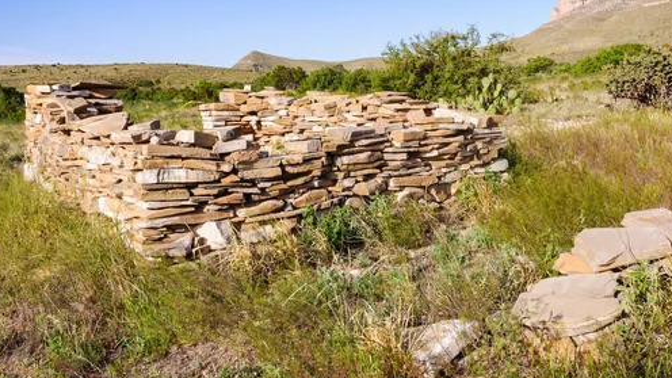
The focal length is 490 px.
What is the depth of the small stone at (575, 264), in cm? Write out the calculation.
Opposite edges: (553, 269), (590, 266)
True size ≈ 24.7 cm
Size in the image = sqrt((590 - 553)^2 + (269 - 266)^2) = 37 px
Distance = focal length * true size / size in the image = 490 * 24.7 / 37 = 327.1 cm
